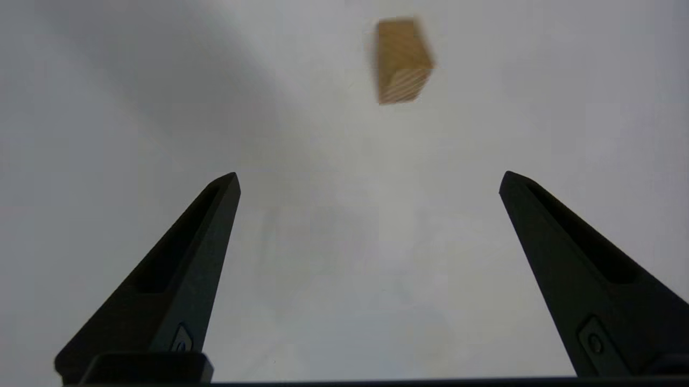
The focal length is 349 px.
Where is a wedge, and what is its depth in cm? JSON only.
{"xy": [403, 60], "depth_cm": 19.7}
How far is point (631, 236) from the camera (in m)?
0.377
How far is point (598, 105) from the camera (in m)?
0.283
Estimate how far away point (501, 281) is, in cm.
33.8
